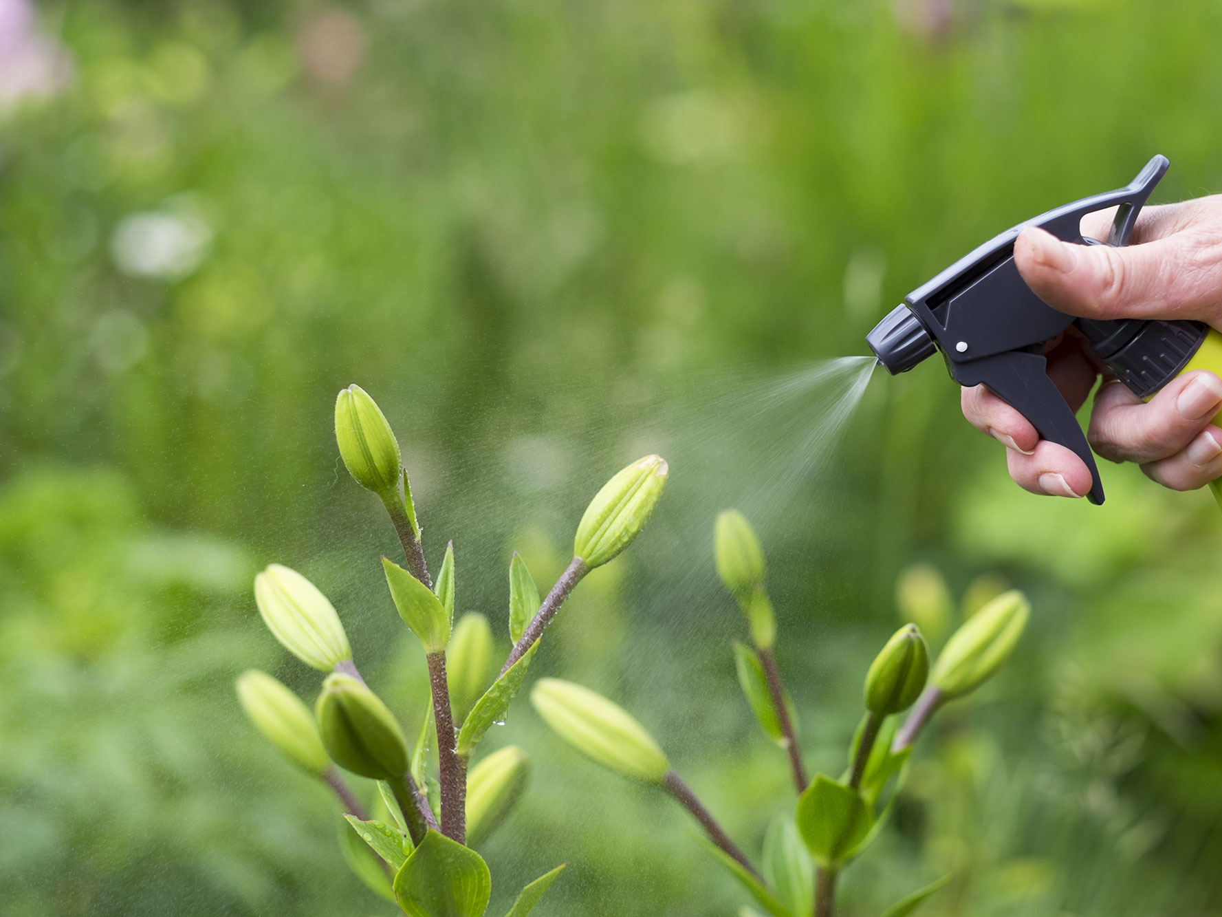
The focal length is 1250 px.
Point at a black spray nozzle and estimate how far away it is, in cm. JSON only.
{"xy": [1022, 324], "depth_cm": 46.8}
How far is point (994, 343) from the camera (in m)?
0.47
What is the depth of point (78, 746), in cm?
61.7
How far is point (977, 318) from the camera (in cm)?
46.5
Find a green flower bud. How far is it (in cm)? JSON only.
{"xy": [599, 728], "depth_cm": 39.5}
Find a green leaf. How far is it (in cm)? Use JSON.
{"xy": [494, 704], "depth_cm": 35.3}
